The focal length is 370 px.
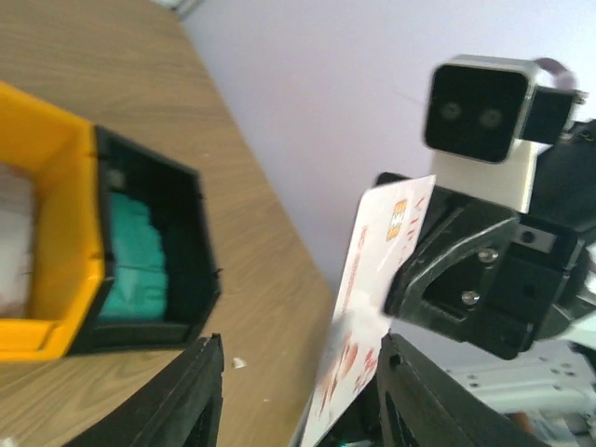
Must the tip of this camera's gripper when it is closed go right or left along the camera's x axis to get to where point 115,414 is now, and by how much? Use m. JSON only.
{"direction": "left", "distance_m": 0.030}

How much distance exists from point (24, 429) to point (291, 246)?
19.16 inches

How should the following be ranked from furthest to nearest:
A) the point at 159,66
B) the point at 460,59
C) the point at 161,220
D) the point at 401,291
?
the point at 159,66 > the point at 161,220 > the point at 460,59 > the point at 401,291

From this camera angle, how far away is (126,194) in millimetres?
383

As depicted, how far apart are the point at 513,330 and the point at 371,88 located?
0.589 metres

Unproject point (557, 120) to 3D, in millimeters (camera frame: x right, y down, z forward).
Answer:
(112, -46, 155)

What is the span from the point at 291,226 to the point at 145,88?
1.160 ft

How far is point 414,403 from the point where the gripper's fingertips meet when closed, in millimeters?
33

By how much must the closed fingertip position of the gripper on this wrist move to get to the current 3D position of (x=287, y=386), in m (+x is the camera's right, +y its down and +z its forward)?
(-0.014, 0.183, 0.400)

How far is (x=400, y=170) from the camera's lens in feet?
2.260

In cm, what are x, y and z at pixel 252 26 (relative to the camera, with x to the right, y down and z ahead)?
(-8.7, -39.7, 71.6)

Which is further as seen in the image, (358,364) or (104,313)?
(104,313)

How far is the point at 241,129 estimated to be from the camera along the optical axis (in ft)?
2.528

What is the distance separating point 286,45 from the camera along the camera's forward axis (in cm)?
70.3

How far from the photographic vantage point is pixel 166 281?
374 millimetres

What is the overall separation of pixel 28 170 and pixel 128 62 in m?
0.277

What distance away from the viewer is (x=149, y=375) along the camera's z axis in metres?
0.334

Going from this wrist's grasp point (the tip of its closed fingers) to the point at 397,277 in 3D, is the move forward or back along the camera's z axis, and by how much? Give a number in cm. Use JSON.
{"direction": "forward", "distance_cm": 2.6}

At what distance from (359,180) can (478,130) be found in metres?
0.553

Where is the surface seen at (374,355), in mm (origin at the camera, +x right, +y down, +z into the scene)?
(30, 48, 138)

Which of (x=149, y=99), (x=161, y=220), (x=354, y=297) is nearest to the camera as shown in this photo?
(x=354, y=297)

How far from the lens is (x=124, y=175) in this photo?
357mm

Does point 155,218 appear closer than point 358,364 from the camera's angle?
No

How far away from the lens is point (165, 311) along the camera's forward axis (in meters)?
0.365

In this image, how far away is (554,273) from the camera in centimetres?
16.6

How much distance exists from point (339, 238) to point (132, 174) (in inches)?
18.85

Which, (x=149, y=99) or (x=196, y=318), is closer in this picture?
(x=196, y=318)
